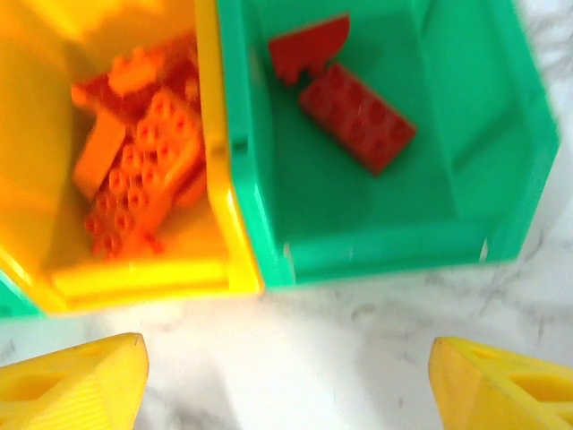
For the blocky orange lego located at x=158, y=159 versus the yellow bin located at x=56, y=44 in the camera frame, the vertical direction is down.
Shifting the red lego located at x=372, y=132 onto where the blocky orange lego located at x=158, y=159 is means going, along the camera's axes, 116 millimeters to the left, 17 millimeters down and 11 millimeters back.
To place the blocky orange lego located at x=158, y=159 at the yellow bin located at x=56, y=44, the robot would have to move it horizontally to the left in the image.
